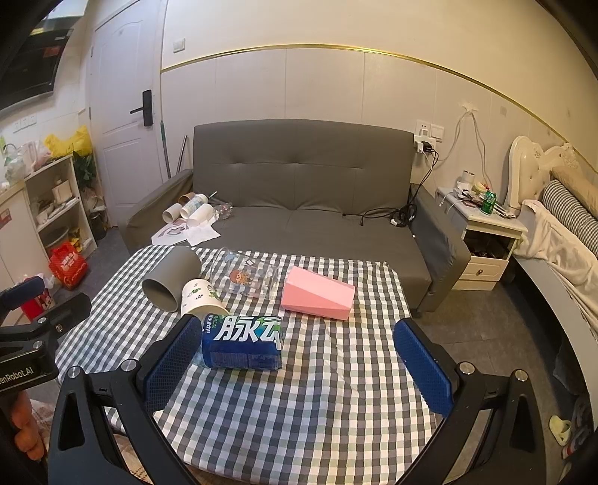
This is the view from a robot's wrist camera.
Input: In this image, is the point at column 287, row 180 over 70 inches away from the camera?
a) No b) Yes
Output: a) No
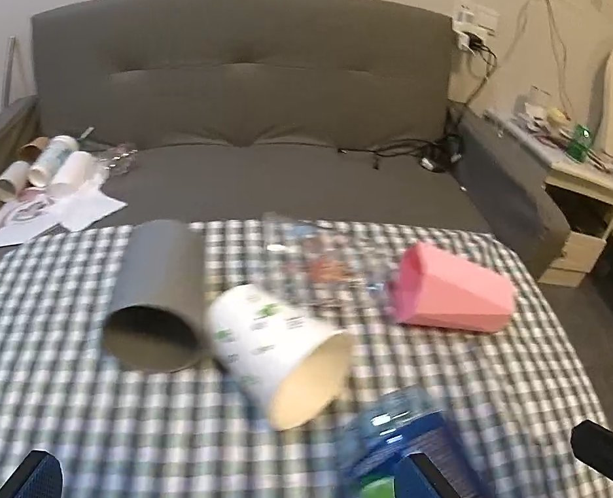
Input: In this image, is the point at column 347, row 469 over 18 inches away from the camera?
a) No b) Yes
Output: a) No
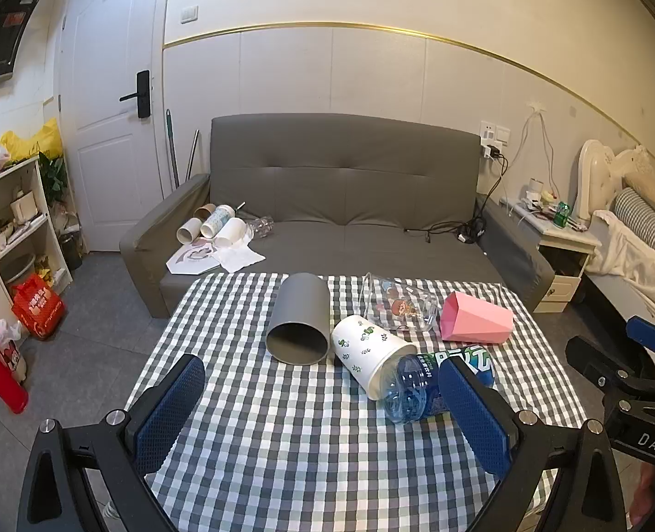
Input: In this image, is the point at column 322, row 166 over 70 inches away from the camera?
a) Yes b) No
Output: b) No
